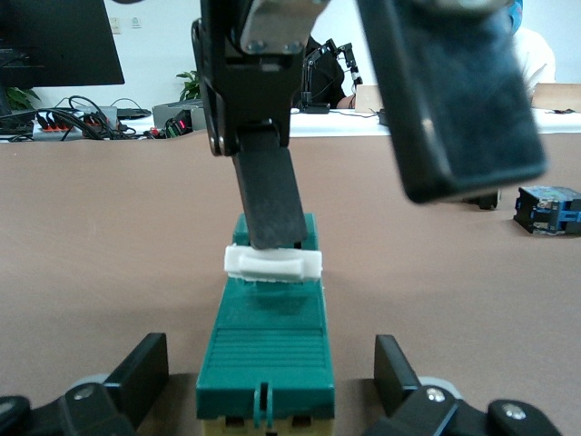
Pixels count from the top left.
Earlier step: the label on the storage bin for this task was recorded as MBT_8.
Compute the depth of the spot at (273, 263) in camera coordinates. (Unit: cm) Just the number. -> 14.5
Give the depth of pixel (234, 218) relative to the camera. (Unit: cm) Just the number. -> 31.0
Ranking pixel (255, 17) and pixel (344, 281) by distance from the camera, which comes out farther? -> pixel (344, 281)
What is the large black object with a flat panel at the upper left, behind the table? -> A computer monitor.
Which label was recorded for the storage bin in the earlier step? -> The label recorded for the storage bin was MBT_8.
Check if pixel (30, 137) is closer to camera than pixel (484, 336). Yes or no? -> No
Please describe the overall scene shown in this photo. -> A teal device with a white piece across it is on a brown work surface, with a black mechanical arm reaching down to it from above. Two black gripper fingers are visible at the bottom edge. In the background are a monitor, tangled cables, some greenery and further equipment.
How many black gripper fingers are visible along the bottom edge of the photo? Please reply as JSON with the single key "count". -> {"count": 2}
